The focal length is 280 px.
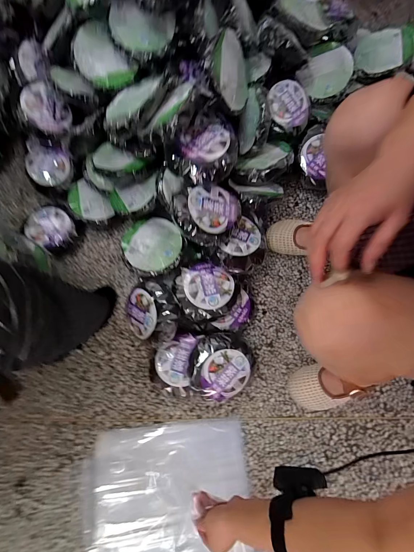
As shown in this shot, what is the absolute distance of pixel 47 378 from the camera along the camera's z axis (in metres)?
0.710

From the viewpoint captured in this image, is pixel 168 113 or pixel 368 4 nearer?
pixel 168 113

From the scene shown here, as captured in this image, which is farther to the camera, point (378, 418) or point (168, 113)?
point (378, 418)

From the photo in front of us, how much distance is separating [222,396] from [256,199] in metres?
0.485

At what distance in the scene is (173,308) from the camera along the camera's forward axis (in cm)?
64.7

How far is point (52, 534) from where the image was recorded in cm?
62.3

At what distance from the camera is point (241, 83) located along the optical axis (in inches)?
26.23

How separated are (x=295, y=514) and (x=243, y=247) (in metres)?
0.497

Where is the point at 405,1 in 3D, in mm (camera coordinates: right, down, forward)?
(748, -1032, 1046)

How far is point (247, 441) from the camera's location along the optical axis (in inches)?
26.09

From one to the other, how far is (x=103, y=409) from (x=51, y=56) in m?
0.906

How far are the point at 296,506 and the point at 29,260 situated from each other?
637mm

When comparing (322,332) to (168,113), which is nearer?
(322,332)

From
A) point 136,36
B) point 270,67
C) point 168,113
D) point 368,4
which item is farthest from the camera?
point 368,4

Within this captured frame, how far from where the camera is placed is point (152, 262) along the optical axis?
0.680 m

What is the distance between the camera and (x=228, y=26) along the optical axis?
2.012ft

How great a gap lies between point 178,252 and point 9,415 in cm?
58.3

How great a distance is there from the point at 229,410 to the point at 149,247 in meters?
0.449

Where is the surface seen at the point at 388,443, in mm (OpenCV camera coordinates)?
(430, 398, 659)

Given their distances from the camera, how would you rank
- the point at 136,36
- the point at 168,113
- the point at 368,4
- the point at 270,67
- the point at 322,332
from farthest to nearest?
the point at 368,4 > the point at 270,67 > the point at 136,36 > the point at 168,113 > the point at 322,332

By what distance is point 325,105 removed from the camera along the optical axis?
796 millimetres

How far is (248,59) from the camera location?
702 mm

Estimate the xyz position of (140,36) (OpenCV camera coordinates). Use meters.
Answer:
(-0.147, -0.531, 0.616)
